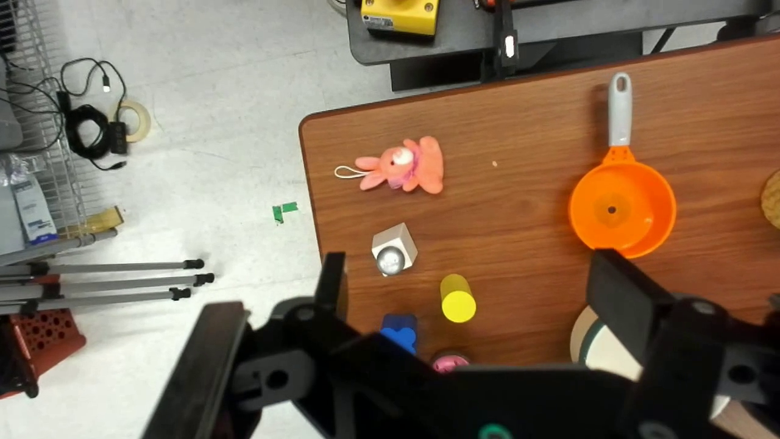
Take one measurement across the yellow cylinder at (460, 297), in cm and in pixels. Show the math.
Real span ≈ 2.8 cm
Endpoints: (441, 299), (472, 296)
Apparent span = √((472 - 441)² + (299 - 296)²) = 31 px
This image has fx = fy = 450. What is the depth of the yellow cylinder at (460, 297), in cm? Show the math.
Distance from the camera = focal length × real span / apparent span = 450 × 2.8 / 31 = 40.6 cm
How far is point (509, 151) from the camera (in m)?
0.441
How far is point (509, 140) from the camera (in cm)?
43.9
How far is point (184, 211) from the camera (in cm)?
130.3
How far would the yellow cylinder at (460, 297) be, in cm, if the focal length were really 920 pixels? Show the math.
Distance from the camera = focal length × real span / apparent span = 920 × 2.8 / 31 = 83.1 cm
